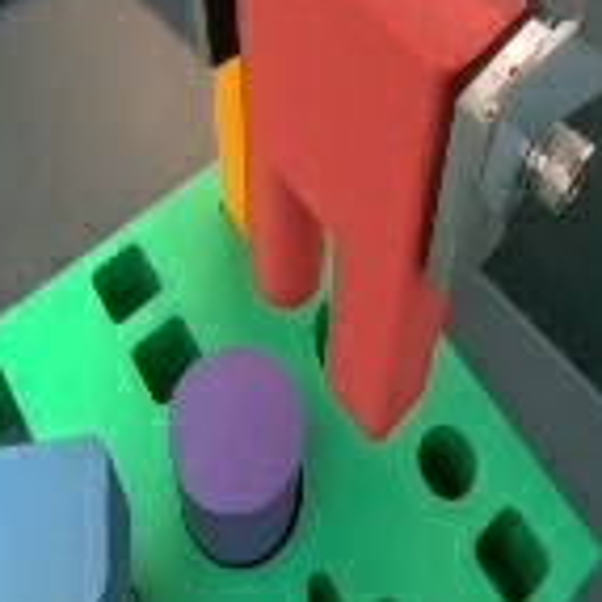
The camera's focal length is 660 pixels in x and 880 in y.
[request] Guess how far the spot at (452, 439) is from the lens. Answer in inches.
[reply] 12.2 inches
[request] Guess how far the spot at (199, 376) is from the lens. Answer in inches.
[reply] 9.8 inches
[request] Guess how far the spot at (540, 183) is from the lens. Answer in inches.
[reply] 4.2 inches
